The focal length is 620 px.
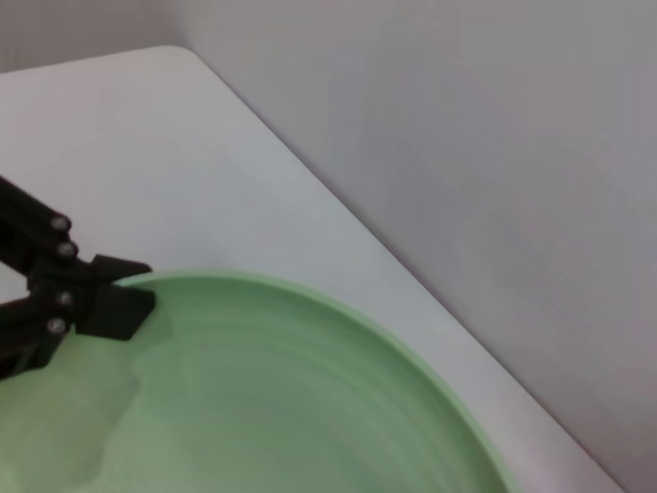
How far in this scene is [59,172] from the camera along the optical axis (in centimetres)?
47.5

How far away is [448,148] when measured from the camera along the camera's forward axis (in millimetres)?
400

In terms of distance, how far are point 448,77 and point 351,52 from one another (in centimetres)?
8.8

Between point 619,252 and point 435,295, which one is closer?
point 619,252

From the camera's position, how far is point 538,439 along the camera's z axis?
1.365 ft

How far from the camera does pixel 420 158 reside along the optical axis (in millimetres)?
424

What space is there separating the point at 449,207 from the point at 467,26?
121 millimetres

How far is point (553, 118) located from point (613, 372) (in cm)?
15.5

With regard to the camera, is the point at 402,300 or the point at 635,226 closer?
the point at 635,226

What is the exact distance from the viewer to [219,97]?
585 millimetres

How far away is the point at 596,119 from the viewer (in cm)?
30.9

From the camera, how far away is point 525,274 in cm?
39.2

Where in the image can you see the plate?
[257,401]

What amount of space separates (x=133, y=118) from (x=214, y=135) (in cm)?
6.8

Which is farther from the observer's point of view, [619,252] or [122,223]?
[122,223]

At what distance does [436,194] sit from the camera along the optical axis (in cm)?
42.5

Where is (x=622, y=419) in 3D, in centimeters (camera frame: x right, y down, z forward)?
(17.4, 10.4, 38.1)

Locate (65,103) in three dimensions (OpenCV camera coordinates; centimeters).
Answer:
(-23.0, -12.3, 53.5)
